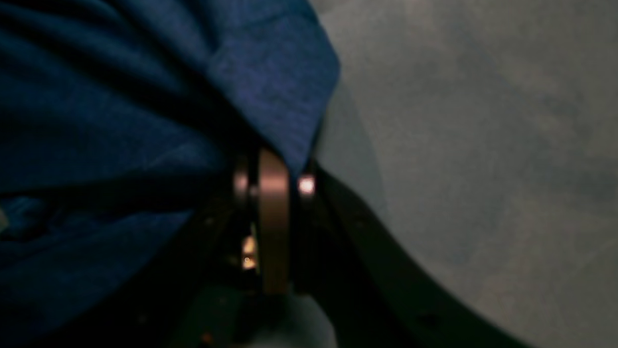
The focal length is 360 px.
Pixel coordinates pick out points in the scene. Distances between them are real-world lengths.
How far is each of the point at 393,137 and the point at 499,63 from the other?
48mm

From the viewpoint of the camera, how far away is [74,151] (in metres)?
0.143

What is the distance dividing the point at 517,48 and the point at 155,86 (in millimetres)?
136

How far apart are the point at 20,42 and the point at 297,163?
134 millimetres

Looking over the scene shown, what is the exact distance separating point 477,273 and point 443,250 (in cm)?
1.6

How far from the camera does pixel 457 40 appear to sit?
142 millimetres

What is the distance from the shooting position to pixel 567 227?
0.471 ft

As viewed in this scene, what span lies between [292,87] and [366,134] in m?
0.052

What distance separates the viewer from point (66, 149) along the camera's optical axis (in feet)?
0.472

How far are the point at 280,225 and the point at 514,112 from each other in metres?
0.105

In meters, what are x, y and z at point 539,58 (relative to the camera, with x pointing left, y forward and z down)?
(-0.085, 0.142, -0.043)

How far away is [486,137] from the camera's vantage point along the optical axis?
0.149 metres

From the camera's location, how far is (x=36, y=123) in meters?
0.146

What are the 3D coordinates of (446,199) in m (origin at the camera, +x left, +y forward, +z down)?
(-0.056, 0.153, 0.011)

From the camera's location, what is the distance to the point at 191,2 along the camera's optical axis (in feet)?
0.399

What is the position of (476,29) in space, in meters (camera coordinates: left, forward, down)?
(-0.061, 0.139, -0.053)

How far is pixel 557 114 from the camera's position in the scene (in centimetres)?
14.3

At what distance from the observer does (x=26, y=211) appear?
15.3cm
